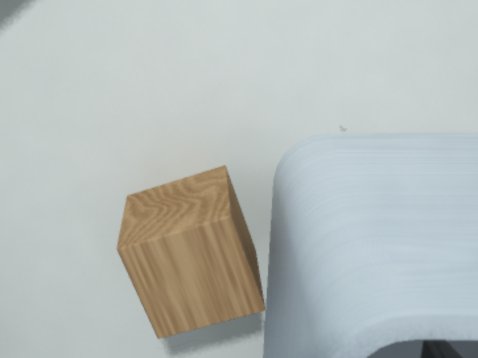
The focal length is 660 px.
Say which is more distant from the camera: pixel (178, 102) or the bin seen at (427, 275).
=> pixel (178, 102)
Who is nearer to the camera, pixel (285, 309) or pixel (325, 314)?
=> pixel (325, 314)
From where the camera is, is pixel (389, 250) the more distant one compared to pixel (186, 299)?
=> no
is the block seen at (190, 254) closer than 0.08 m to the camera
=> no
